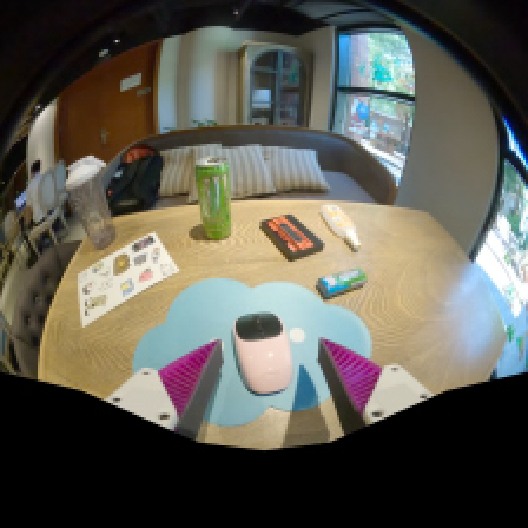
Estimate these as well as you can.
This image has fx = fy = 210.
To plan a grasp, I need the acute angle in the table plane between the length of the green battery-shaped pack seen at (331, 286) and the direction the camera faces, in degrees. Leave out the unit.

67

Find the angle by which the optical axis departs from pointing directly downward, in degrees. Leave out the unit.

46

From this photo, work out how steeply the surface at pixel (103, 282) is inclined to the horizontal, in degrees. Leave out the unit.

1

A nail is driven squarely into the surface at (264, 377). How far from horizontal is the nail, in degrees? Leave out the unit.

60

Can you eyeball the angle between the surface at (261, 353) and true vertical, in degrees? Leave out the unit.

82

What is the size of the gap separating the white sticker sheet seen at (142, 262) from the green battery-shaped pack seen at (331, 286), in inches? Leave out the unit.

8.9

